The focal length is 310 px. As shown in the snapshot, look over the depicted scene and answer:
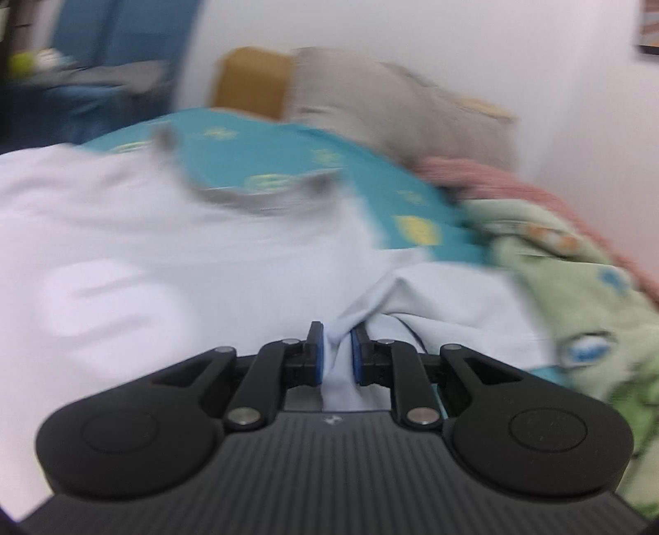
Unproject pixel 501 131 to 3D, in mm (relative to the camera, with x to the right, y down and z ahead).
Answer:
(488, -362, 751)

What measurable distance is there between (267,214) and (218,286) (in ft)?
0.275

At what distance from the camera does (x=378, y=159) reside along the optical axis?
0.627 meters

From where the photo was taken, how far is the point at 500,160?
743mm

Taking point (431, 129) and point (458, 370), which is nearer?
point (458, 370)

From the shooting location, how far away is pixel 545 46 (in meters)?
0.680

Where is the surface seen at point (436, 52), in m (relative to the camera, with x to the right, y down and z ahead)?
(0.316, -0.630, 0.759)

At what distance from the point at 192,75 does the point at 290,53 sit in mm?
367

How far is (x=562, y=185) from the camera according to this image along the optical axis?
764 mm

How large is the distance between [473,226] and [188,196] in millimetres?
465

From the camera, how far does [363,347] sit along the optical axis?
0.104 meters

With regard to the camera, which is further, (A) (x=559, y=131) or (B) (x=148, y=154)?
(A) (x=559, y=131)

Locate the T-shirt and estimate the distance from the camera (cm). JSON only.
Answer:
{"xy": [247, 268], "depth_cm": 17.3}

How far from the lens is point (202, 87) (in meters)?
0.860

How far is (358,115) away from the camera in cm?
66.4

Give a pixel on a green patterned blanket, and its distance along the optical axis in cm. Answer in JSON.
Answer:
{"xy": [577, 313], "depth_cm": 27.3}

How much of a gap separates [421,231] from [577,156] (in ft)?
2.485

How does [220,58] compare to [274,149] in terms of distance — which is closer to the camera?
[274,149]

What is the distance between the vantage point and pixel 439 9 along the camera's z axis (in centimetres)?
68.1
